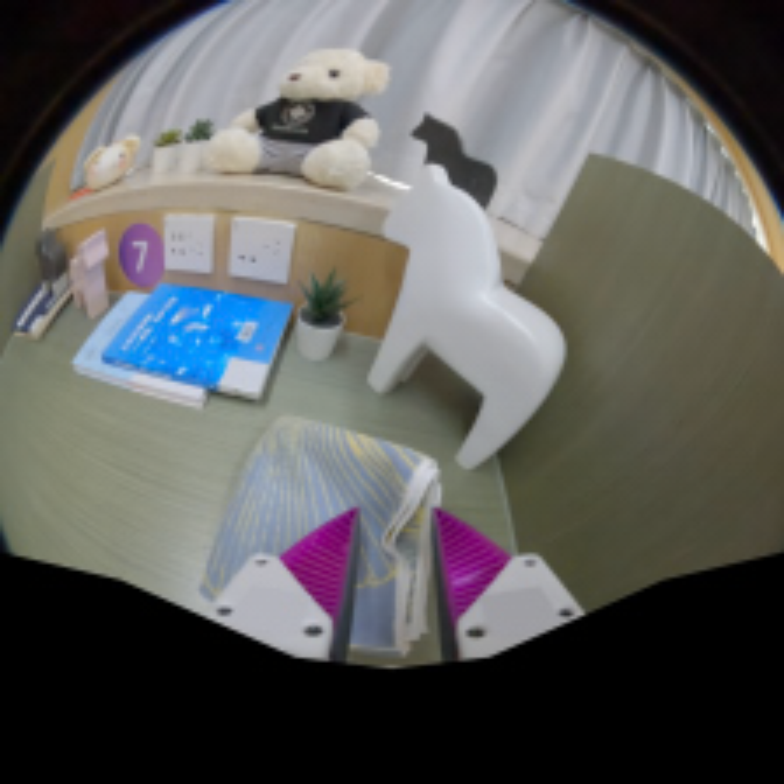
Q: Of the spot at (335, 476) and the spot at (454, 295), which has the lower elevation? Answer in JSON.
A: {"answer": "spot at (335, 476)"}
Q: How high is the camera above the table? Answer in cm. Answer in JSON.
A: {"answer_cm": 27.6}
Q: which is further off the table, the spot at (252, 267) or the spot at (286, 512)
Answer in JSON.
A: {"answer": "spot at (252, 267)"}
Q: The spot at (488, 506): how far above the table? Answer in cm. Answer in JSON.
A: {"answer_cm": 0.0}
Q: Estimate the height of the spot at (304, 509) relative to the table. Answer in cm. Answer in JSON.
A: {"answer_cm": 1.9}
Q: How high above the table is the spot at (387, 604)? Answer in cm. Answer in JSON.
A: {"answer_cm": 1.8}
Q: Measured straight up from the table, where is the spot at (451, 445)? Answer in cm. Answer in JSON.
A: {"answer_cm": 0.0}
